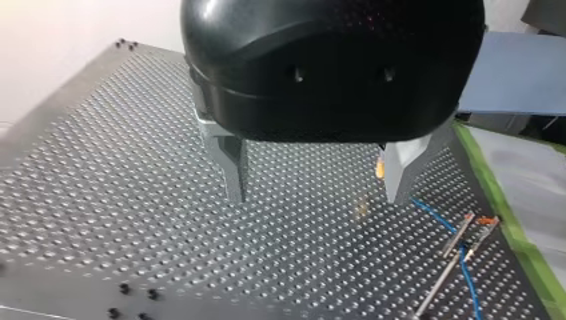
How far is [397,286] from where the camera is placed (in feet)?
1.718

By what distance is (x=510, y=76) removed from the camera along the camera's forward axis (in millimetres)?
1112

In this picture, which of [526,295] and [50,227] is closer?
[50,227]

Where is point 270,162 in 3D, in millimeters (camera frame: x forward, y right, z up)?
(687, -29, 18)

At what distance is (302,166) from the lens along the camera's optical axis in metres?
0.699

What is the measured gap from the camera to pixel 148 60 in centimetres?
89.7

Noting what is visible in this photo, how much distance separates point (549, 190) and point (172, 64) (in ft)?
2.779

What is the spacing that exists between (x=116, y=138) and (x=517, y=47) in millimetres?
1206

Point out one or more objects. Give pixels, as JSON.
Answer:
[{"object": "orange-tipped clip", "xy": [487, 220]}, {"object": "plain post", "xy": [459, 235]}]

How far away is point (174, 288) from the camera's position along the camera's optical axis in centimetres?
44.7

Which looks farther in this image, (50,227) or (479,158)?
(479,158)

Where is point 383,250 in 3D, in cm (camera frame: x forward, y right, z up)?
(57.3, 13.6, -10.9)

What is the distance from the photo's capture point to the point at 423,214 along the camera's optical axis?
663 millimetres

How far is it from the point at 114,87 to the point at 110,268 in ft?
1.438

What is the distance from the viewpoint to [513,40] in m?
1.293

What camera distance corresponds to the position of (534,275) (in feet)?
1.965

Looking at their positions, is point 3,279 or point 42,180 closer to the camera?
point 3,279

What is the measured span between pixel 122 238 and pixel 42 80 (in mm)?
1369
